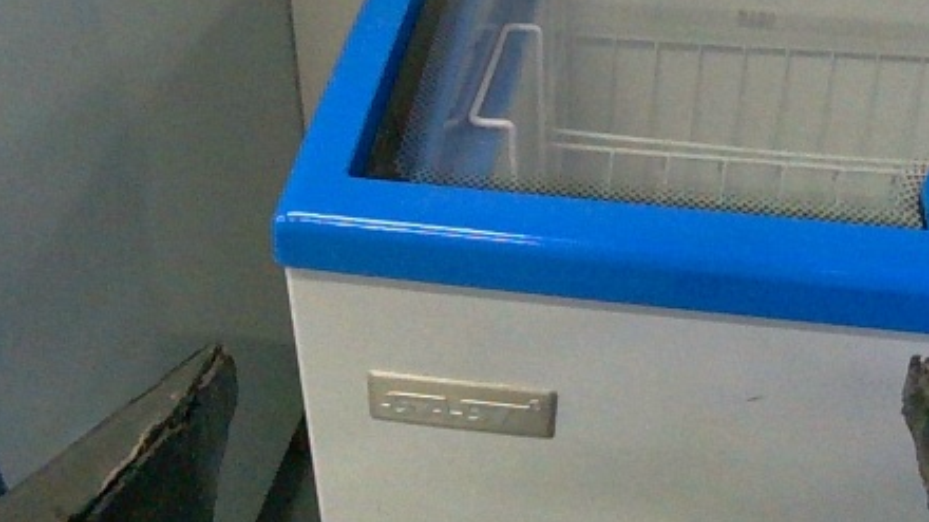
the fridge located at (664, 263) offset left or right: Right by 4.5cm
fingertips to the fridge located at (664, 263) along approach axis: 14.5cm
